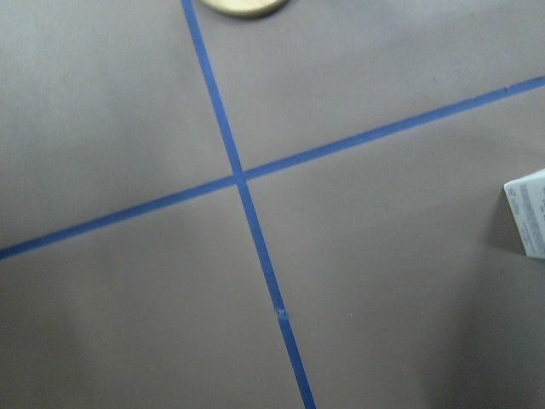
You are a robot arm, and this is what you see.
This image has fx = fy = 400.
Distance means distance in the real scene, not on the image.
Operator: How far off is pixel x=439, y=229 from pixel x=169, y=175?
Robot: Roughly 26.7 centimetres.
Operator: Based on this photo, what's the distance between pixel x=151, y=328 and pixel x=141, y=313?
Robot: Roughly 1.7 centimetres.
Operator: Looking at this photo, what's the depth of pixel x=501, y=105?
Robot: Roughly 37.4 centimetres.
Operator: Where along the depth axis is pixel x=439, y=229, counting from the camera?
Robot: Roughly 37.3 centimetres.
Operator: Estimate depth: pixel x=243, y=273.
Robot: Roughly 38.5 centimetres.
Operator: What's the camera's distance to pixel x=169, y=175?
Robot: Roughly 39.6 centimetres.
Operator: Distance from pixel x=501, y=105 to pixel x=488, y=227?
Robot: Roughly 11.6 centimetres.
